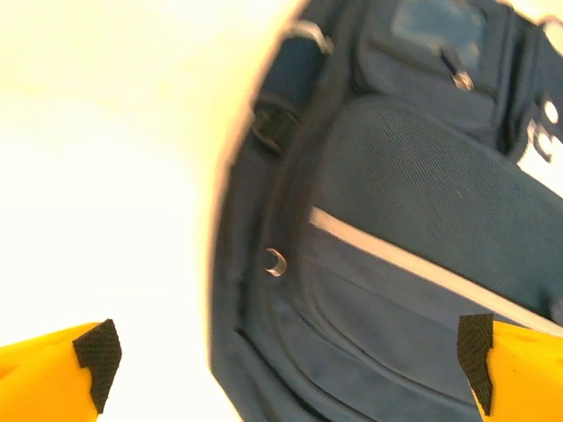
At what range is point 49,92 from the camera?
25.8 centimetres

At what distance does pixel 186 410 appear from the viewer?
0.813ft

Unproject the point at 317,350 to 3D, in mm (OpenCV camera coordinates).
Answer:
(20, 79, 196)

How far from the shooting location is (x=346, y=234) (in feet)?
0.63

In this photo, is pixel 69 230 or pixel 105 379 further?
pixel 69 230

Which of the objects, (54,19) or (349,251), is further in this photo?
(54,19)

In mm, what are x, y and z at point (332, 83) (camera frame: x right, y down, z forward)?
(37, -93, 254)

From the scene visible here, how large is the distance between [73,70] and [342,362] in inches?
11.25

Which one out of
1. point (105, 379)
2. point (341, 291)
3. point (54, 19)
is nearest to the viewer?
point (105, 379)

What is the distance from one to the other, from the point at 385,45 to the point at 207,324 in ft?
0.83

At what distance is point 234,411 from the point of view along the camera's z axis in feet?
0.84

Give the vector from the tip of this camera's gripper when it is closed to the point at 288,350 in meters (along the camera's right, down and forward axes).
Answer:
(0.002, 0.046, 0.105)

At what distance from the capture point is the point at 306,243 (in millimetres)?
190

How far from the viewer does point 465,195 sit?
217 mm

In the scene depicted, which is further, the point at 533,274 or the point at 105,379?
the point at 533,274

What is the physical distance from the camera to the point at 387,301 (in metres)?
0.19

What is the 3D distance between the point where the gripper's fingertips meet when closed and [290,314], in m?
0.11

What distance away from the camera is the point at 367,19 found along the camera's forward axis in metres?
0.27

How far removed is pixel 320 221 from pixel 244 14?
0.23 metres

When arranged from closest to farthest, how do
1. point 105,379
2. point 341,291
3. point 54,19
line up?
point 105,379 < point 341,291 < point 54,19

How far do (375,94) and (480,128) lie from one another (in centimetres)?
8.1

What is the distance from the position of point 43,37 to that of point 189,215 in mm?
177

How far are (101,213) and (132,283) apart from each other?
0.186 ft

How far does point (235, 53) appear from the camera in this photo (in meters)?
0.31

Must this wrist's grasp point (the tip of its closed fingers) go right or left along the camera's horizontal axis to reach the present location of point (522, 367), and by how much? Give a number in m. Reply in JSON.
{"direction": "right", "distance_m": 0.048}

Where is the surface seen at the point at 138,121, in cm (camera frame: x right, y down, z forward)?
(-11.4, -7.1, 27.4)

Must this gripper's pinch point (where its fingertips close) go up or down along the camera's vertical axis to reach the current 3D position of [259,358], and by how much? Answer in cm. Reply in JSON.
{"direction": "down", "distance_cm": 5.6}
